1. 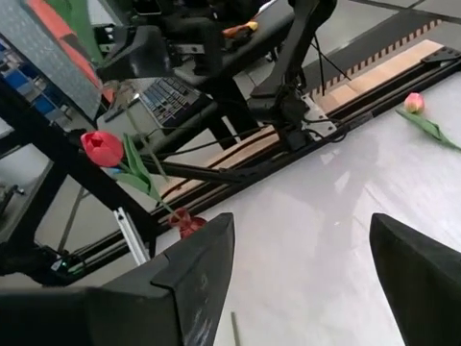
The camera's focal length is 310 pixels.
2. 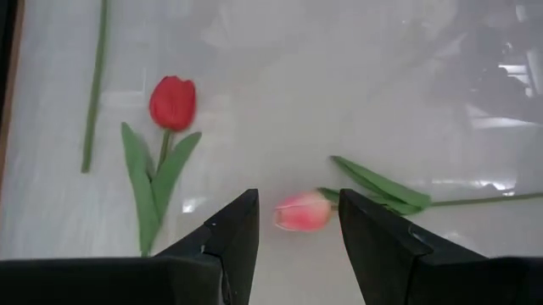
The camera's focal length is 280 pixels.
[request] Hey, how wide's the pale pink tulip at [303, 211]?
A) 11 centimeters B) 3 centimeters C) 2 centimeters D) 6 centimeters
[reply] B
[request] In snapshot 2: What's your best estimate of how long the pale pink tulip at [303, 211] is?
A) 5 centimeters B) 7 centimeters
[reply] A
